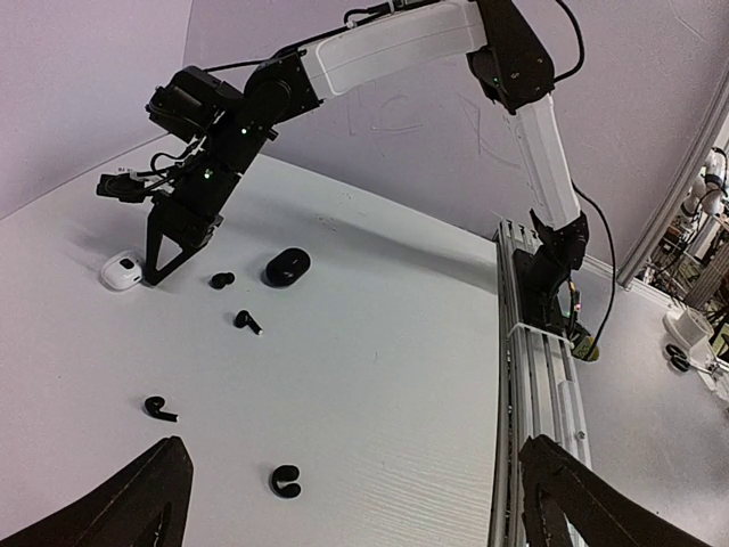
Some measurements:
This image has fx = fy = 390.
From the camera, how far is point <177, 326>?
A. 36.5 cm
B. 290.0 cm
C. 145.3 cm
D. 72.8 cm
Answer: A.
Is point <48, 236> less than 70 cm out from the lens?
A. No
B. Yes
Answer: B.
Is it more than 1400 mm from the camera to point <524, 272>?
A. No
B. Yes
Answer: A.
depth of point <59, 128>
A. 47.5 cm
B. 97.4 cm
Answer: A.
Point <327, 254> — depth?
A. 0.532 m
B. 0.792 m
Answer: A.
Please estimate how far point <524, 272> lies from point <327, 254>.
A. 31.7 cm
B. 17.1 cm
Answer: A.
